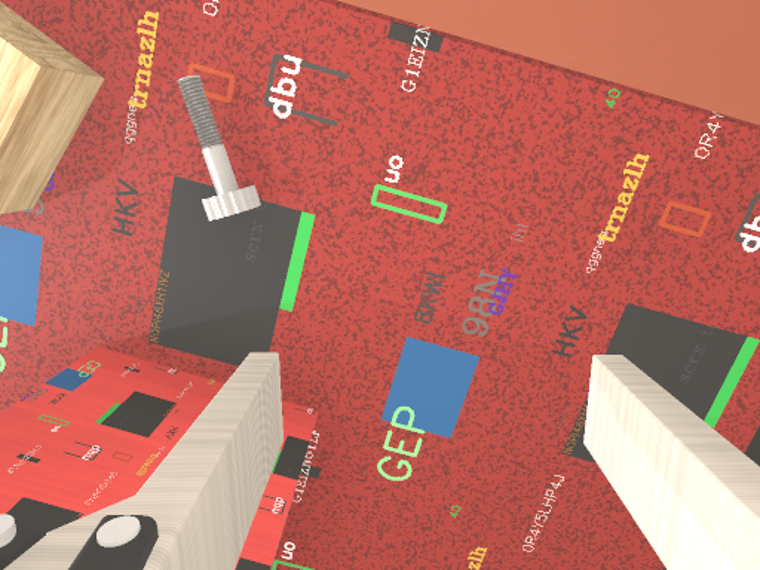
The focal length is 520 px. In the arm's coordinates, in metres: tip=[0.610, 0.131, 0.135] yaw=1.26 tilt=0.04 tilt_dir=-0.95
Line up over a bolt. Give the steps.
Bolt: pixel (215, 156)
Going straight down, the gripper lands at: (422, 297)
Error right in the image ≈ -0.071 m
Error up in the image ≈ 0.055 m
Image right, in the arm's axes = (cos(yaw), sin(yaw)) = (cos(1.26), sin(1.26)) = (0.306, 0.952)
Image up, in the arm's axes = (-sin(yaw), cos(yaw)) = (-0.952, 0.306)
Move = error right × image right + error up × image up = -0.071 × (0.306, 0.952) + 0.055 × (-0.952, 0.306) = (-0.074, -0.051) m
New position = tip + move = (0.610, 0.131) + (-0.074, -0.051) = (0.536, 0.080) m
Distance to move = √((-0.074)² + (-0.051)²) = 0.090 m
Already lined up (within 0.02 m)? 0.090 ≥ 0.02, so no
